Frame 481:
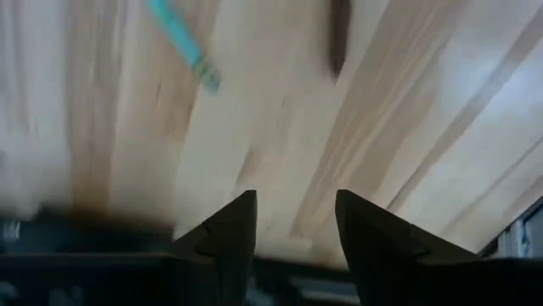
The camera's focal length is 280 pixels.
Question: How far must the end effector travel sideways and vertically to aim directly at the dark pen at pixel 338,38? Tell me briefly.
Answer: I'd say 1.1 in right and 2.6 in up.

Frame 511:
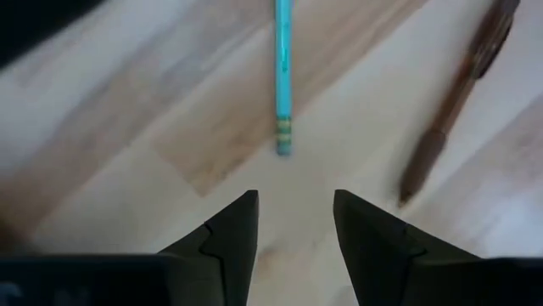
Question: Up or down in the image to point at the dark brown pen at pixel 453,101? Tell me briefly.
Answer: Camera frame says up.

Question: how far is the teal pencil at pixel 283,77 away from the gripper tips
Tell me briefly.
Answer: The teal pencil at pixel 283,77 is 2.5 in away.

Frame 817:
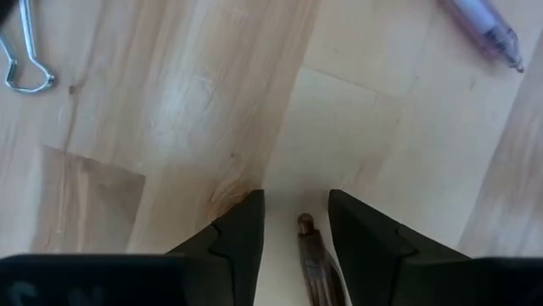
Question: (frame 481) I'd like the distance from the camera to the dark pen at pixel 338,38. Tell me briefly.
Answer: 6.5 in or so.

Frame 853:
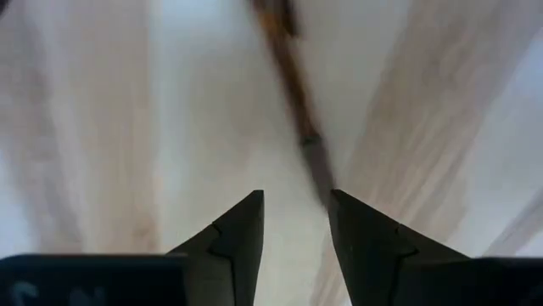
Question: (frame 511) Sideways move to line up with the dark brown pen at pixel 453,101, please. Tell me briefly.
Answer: My estimate is 3.7 in right.

